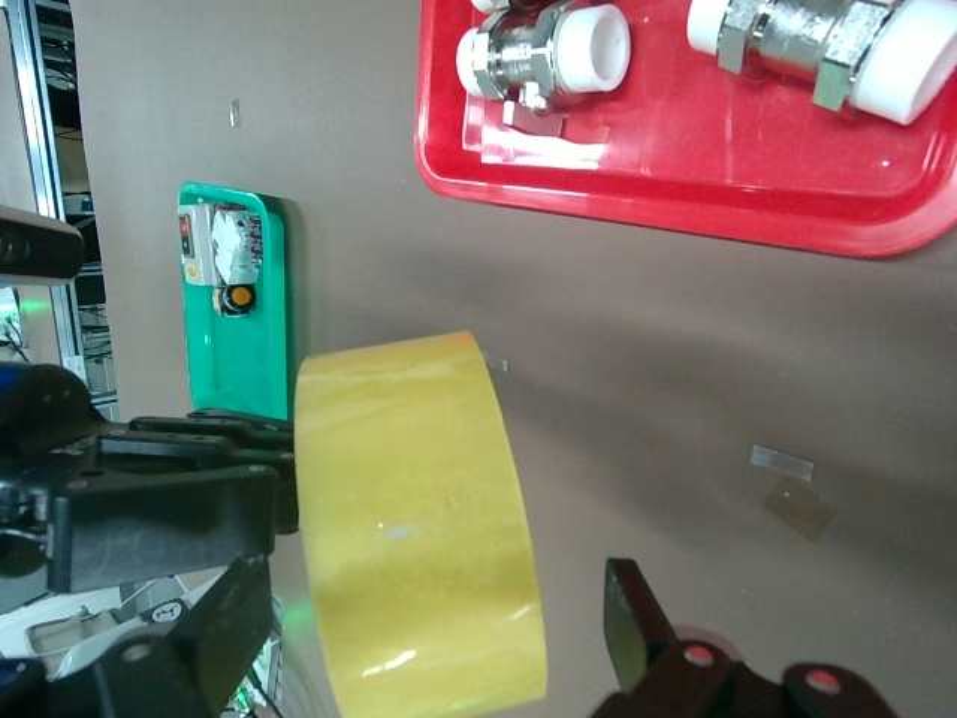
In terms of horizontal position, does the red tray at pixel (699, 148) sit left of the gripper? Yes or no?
No

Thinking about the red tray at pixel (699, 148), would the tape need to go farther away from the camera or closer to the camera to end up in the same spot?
farther

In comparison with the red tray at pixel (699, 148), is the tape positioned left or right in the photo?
left

